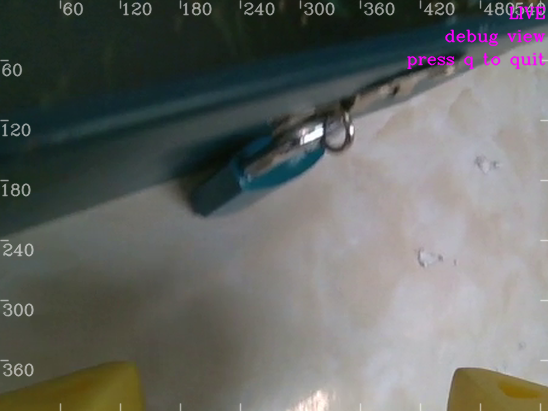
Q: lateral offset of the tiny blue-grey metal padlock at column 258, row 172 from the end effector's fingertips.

Close to 0.8 cm left.

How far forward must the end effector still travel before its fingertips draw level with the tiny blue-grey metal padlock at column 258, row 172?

Looks like 1.8 cm.

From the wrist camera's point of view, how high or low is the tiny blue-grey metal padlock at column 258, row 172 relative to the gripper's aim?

The tiny blue-grey metal padlock at column 258, row 172 is 3.9 cm up.

